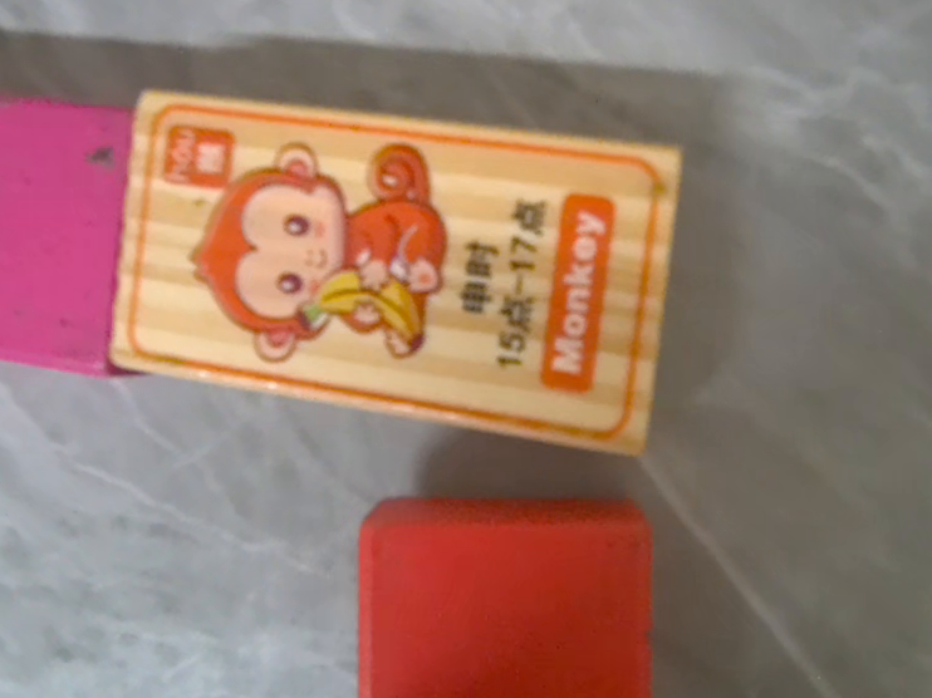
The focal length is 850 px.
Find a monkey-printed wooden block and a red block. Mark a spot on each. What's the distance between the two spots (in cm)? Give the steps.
Monkey-printed wooden block: at (418, 268), depth ≈ 8.9 cm
Red block: at (503, 687), depth ≈ 8.5 cm
Offset across the image ≈ 4.0 cm
Depth offset = 8.9 − 8.5 = 0.4 cm
Total distance = √(offset across the image² + depth offset²) = √(4.0² + 0.4²) = 4.0 cm
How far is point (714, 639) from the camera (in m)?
0.10
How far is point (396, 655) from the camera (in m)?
0.09
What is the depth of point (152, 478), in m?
0.11
